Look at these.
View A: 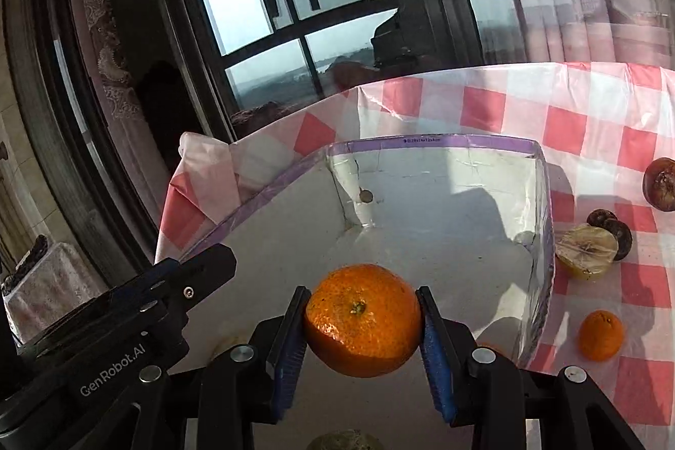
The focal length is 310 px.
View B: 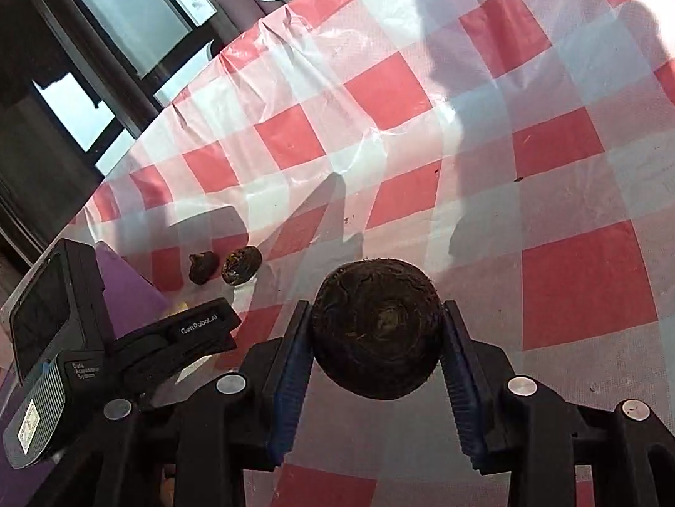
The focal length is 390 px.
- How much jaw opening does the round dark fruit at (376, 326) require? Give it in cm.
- ~3.7 centimeters
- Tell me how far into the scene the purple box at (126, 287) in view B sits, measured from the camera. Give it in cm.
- ~30.0 centimeters
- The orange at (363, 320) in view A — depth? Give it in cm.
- ~9.4 centimeters
